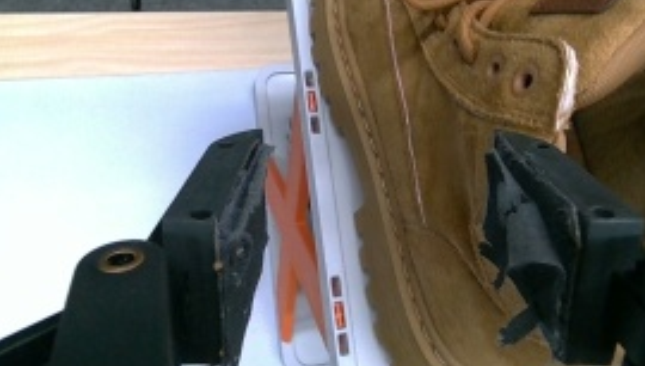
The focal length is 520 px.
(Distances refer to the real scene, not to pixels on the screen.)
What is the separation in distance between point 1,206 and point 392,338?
31.3 cm

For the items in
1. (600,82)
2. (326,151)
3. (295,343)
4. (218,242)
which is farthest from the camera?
(295,343)

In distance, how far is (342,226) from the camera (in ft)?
0.859

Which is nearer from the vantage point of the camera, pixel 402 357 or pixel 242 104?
pixel 402 357

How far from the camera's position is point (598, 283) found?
74 mm

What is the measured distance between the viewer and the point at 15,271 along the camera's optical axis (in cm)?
38.0

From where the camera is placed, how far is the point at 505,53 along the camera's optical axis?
0.500ft

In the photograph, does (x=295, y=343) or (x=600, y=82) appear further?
(x=295, y=343)

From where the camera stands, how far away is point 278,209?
36.4 centimetres

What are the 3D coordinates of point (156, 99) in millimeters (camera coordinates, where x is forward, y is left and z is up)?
(435, 139, 71)

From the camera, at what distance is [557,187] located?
81 mm

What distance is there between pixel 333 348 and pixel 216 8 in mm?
1096

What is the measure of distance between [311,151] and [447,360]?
0.117m

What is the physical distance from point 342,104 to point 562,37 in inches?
4.91

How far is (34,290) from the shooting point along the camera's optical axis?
38.0cm

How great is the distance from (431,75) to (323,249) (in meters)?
0.102

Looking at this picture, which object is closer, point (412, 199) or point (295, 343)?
point (412, 199)

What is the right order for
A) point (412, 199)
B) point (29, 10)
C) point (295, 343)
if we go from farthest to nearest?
point (29, 10) → point (295, 343) → point (412, 199)

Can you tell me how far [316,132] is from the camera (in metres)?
0.271

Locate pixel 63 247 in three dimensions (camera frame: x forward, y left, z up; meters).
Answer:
(0.391, 0.191, -0.047)

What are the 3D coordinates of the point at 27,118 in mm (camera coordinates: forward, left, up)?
(408, 232, 51)

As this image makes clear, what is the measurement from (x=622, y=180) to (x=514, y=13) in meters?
0.080

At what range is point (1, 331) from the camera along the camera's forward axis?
370mm
